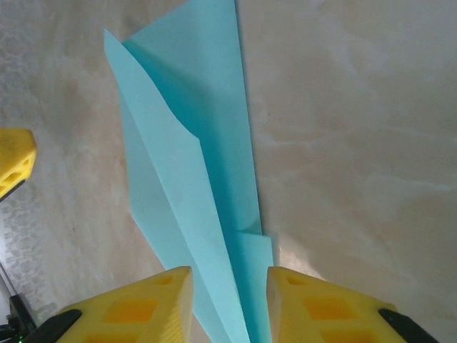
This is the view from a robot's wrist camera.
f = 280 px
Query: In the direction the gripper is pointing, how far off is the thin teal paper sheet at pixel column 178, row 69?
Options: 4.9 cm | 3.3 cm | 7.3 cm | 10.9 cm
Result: 7.3 cm
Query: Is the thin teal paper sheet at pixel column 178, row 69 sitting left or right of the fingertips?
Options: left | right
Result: left
